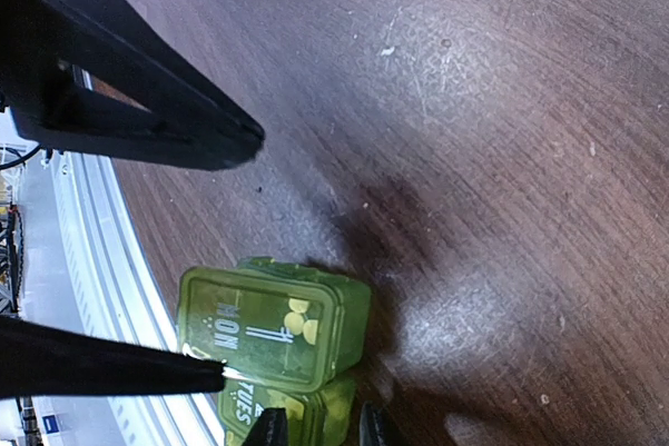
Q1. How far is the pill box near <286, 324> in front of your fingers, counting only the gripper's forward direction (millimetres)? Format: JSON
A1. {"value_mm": 7}

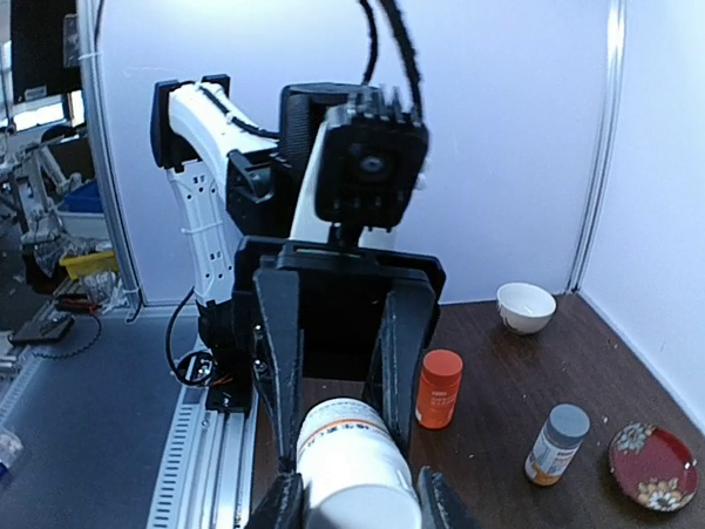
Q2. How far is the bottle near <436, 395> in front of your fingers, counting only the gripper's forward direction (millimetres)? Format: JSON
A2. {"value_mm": 328}

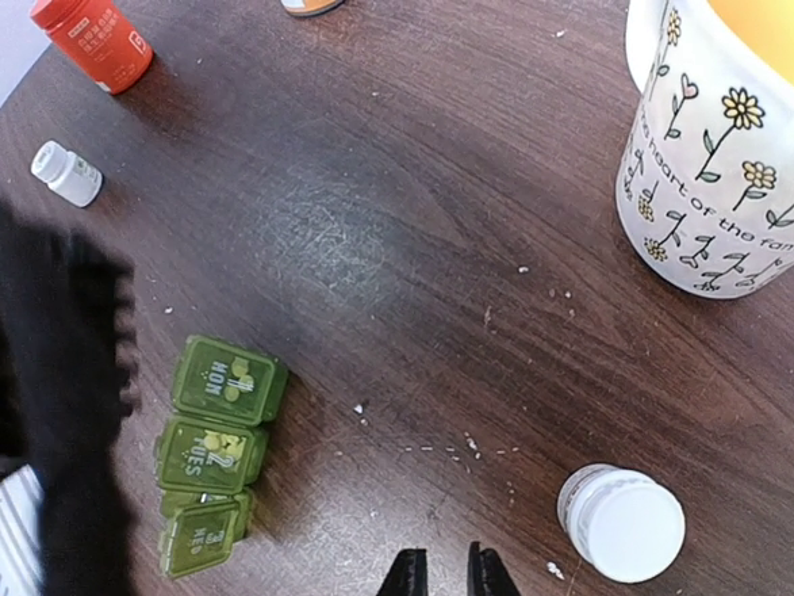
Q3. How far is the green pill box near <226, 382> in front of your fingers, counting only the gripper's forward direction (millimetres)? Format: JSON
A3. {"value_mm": 71}

